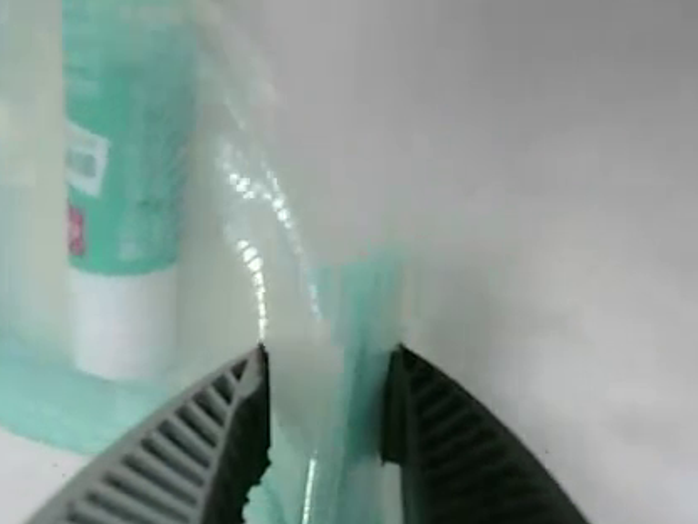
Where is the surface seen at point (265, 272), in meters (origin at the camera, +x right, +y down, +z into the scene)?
(-0.016, 0.002, 0.145)

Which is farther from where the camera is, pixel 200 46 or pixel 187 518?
pixel 200 46

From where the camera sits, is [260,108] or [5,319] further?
[5,319]

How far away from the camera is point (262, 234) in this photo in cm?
14.4

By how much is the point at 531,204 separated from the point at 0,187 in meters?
0.131

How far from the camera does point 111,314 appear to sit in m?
0.153

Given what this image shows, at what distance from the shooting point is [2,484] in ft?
0.674

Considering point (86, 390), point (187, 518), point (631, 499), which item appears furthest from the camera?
point (86, 390)

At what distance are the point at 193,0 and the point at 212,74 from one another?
14mm

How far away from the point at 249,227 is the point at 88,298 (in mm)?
37

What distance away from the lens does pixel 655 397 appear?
0.122 meters

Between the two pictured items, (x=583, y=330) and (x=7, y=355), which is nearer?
(x=583, y=330)

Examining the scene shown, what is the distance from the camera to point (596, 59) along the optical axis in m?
0.112

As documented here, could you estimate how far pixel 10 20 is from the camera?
0.554 feet

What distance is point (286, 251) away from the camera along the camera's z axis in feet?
0.465

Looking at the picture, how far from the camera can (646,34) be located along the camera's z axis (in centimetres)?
10.8

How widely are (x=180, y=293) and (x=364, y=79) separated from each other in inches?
2.36

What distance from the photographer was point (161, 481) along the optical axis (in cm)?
9.6

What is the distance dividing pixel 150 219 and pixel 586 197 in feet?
0.267

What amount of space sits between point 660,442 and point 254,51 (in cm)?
9.6

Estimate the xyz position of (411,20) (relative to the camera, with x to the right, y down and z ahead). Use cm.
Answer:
(1.0, -4.0, 12.4)

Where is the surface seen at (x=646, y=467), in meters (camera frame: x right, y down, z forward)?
(0.048, 0.033, 0.125)

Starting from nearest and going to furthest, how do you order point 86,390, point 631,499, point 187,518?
point 187,518 → point 631,499 → point 86,390
